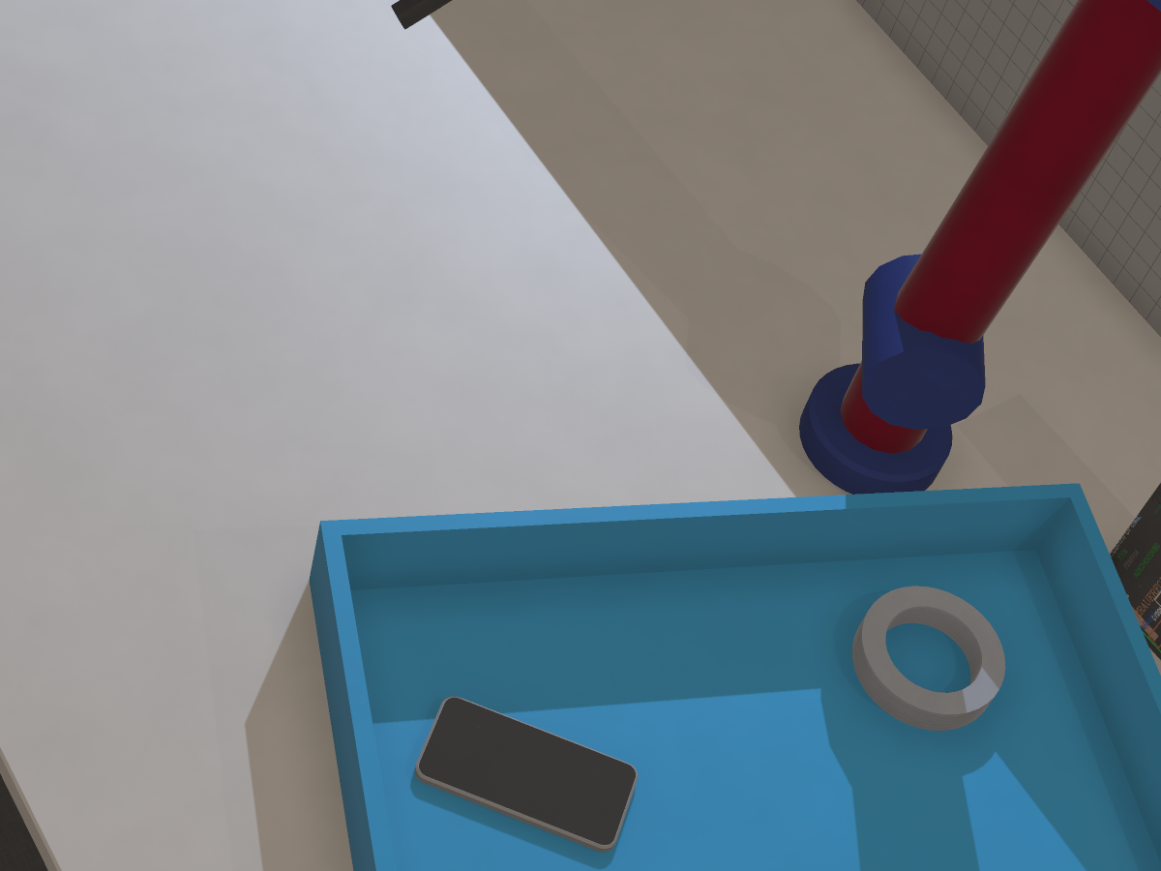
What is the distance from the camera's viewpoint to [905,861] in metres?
1.460

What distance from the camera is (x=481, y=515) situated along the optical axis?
4.851 ft

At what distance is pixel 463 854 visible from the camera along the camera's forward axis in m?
1.393

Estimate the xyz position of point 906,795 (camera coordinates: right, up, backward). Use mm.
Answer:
(236, -261, -1494)

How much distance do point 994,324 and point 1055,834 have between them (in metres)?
0.500

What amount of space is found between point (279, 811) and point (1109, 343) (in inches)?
34.38

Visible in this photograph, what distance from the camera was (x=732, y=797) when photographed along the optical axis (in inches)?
57.60

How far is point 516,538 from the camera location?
1492mm

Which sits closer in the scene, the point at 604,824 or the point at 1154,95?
the point at 604,824

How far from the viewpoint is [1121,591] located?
1560 mm

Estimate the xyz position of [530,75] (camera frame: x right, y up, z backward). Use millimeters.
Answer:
(-46, 329, -1888)

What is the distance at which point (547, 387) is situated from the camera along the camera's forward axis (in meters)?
1.664

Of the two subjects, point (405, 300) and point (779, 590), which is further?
point (405, 300)

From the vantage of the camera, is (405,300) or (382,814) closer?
(382,814)

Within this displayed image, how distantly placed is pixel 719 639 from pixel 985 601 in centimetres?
22.8

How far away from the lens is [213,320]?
1634mm

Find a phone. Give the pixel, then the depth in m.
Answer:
[527,773], 1.431 m

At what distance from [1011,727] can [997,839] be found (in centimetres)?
9.9
